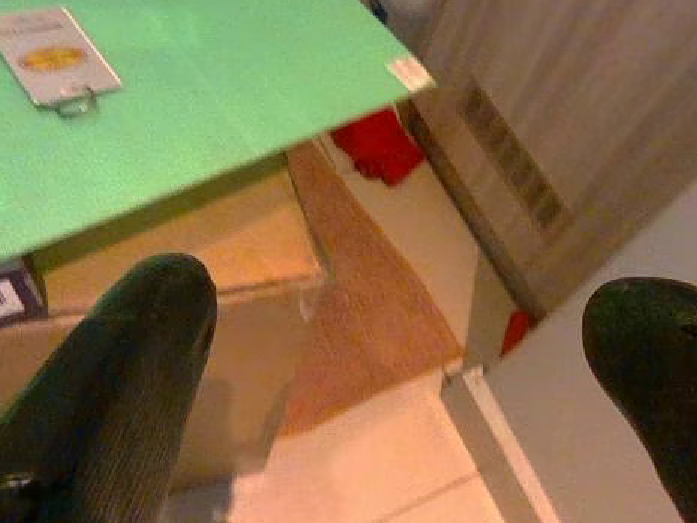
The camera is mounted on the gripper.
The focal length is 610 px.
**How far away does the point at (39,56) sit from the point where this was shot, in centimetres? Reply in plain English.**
Maybe 33.9 centimeters.

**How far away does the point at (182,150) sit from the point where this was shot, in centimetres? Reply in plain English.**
Maybe 32.9 centimeters.

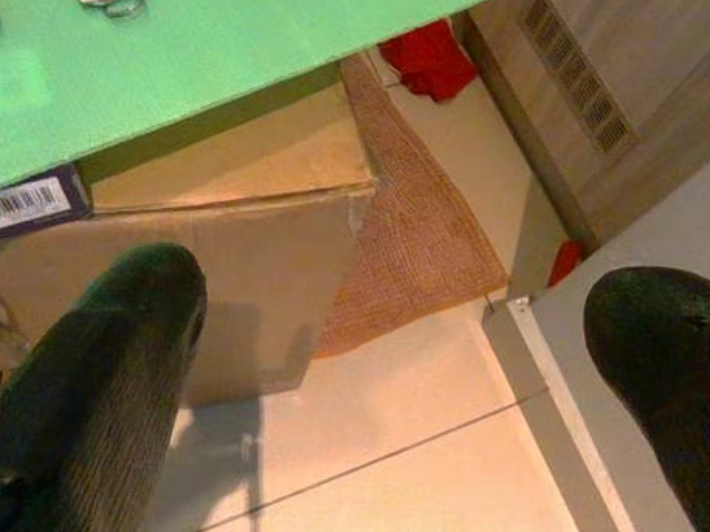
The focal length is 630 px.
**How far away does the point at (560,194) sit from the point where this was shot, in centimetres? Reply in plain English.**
Maybe 91.5 centimeters.

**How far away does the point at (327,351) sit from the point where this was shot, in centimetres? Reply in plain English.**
Maybe 81.4 centimeters.

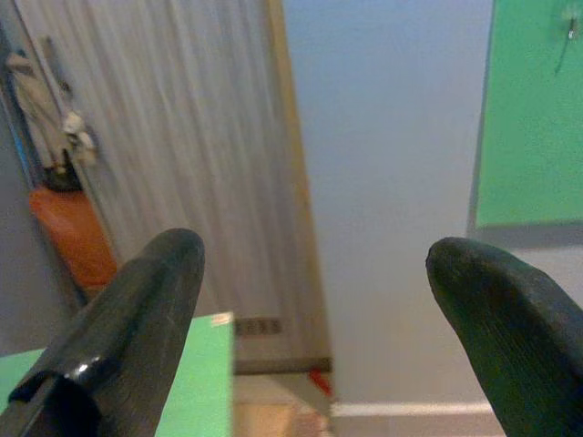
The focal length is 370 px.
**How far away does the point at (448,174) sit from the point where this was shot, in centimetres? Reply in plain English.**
Maybe 61.1 centimeters.

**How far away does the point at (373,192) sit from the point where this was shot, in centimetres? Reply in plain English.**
Maybe 64.2 centimeters.

